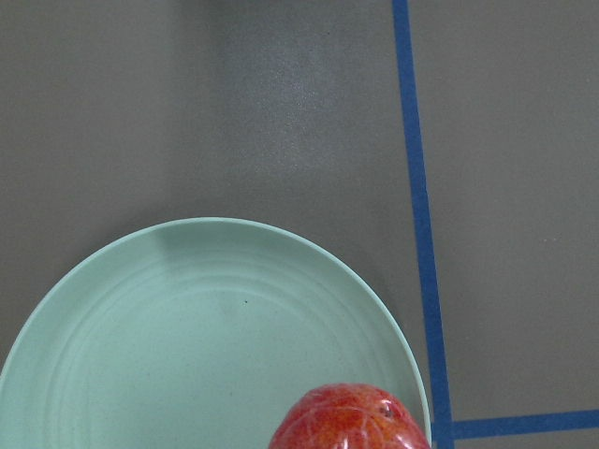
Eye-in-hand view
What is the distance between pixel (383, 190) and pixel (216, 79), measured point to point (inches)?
~5.1 inches.
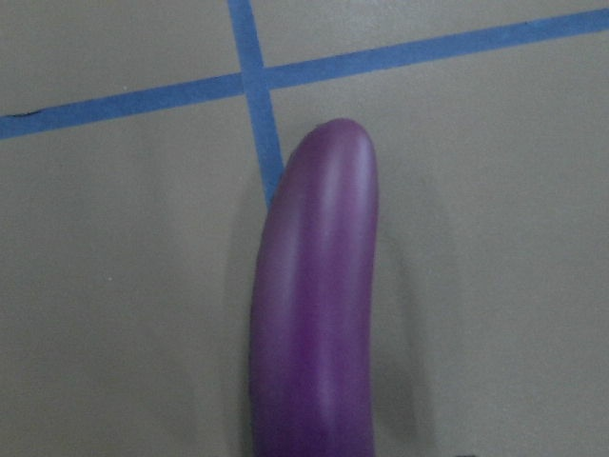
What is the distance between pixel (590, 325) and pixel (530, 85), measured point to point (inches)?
~4.0 inches.
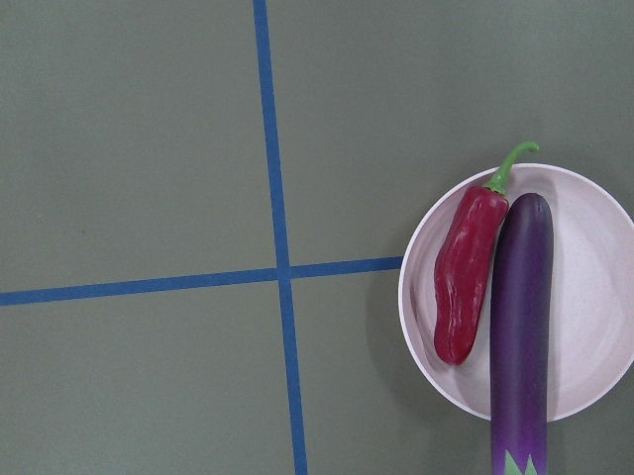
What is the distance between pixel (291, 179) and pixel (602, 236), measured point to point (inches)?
~10.0 inches.
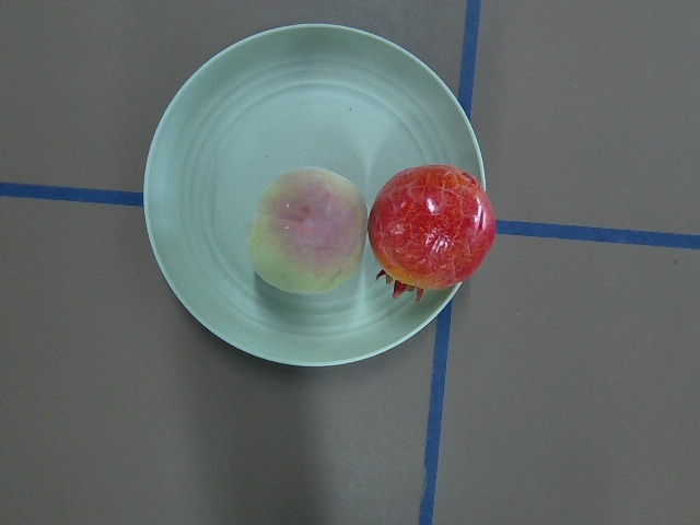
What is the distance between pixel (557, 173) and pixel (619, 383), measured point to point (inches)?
~6.5 inches.
